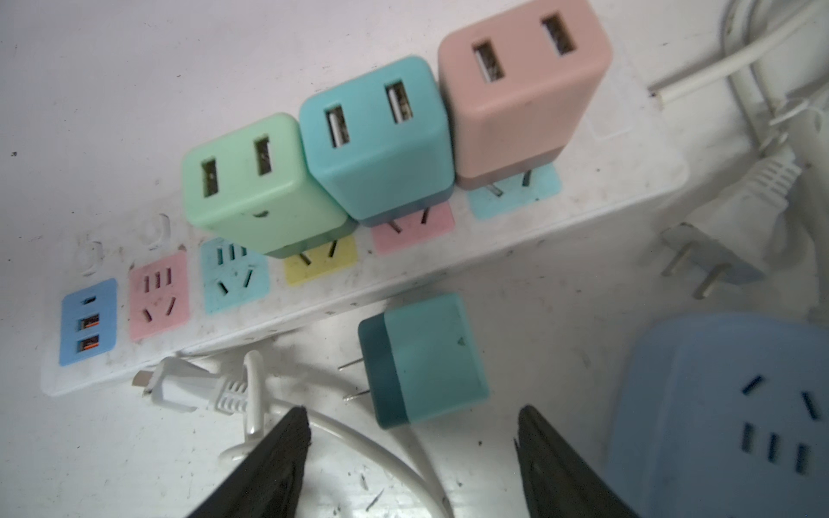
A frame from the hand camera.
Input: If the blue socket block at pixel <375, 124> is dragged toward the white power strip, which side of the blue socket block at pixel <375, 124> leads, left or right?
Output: right
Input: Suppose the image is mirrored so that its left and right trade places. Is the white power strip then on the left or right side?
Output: left
